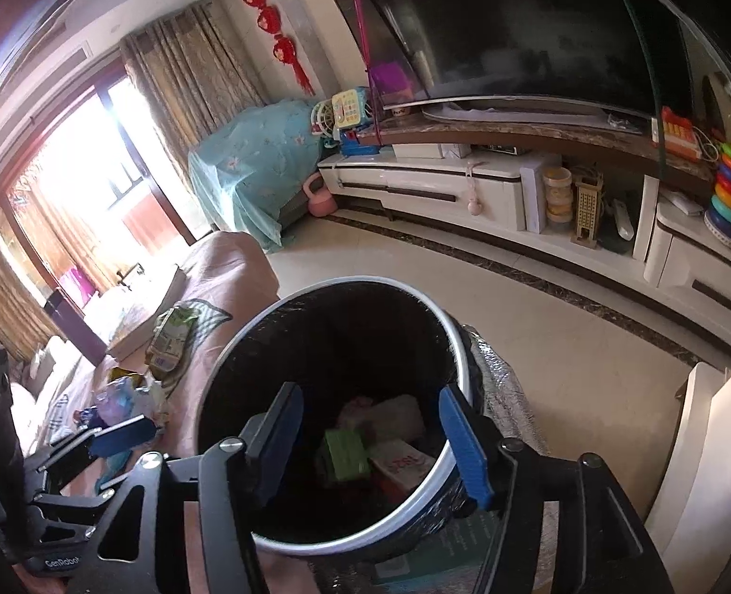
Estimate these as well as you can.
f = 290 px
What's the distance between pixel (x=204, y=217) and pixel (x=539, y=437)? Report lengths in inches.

Roughly 108.8 in in a straight line.

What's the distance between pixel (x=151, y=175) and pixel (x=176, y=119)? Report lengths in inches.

Roughly 20.2 in in a straight line.

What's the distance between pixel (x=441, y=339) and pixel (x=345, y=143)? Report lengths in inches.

Roughly 55.4 in in a straight line.

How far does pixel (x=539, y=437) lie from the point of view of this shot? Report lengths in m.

Depth: 0.338 m.

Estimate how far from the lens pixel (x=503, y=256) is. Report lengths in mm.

It's roughly 917 mm from the lens.

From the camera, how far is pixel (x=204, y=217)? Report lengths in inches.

Depth: 90.0 in.

